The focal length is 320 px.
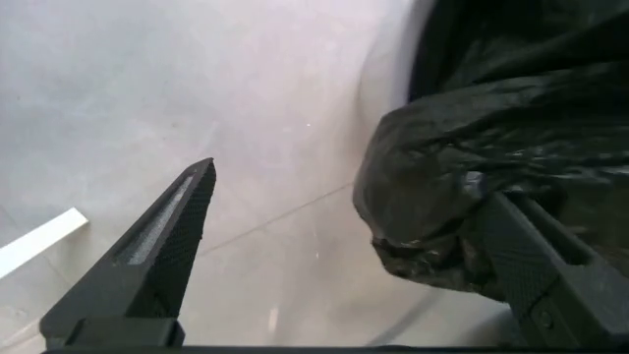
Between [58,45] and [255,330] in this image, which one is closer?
[58,45]

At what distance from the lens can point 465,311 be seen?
1.624 feet

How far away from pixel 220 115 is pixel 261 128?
0.171ft

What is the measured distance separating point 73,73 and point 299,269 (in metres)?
0.369

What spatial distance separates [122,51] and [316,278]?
37.8 cm

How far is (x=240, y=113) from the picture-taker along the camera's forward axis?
0.390m

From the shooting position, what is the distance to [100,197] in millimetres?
421

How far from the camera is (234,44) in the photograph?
367 millimetres

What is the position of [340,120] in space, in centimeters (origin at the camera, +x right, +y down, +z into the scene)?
(3.8, -6.9, 39.0)

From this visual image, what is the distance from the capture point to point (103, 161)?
40.5cm

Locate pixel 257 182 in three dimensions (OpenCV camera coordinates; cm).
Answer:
(-6.8, 0.7, 41.4)

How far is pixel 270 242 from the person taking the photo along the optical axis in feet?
1.447

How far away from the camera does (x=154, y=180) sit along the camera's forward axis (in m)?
0.415

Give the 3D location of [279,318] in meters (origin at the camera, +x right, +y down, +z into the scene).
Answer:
(-0.045, 0.213, 0.481)

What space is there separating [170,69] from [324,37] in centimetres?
18.3

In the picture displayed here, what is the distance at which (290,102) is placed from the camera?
1.261 ft

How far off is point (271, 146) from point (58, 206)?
0.300 meters

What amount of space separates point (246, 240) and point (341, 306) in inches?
6.93

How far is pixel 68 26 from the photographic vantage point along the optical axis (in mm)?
342
